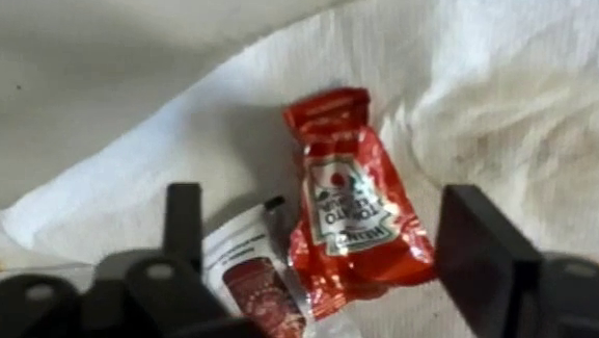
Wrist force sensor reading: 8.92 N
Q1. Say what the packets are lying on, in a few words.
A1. A crumpled whitish cloth-like sheet

Q2. What's the range from the camera to the surface at x=10, y=242? Measure in centimetres. Tell me briefly.
A2. Close to 22.1 cm.

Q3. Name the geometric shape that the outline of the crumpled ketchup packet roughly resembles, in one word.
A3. Triangle

Q4. how far is the glossy red foil tomato sachet near x=357, y=223 from the surface at x=106, y=242 in real life
Measure in centimetres. Tell me briefly.
A4. My estimate is 7.2 cm.

Q5. So how far away from us is the surface at x=217, y=72 in this picture? Measure in centimetres. Tell me briefly.
A5. It's about 19.7 cm away.

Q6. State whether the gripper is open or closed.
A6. Open

Q7. the depth at the glossy red foil tomato sachet near x=357, y=223? Measure in centimetres. Tell me briefly.
A7. Maybe 21.6 cm.

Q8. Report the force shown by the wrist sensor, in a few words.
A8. 8.92 N

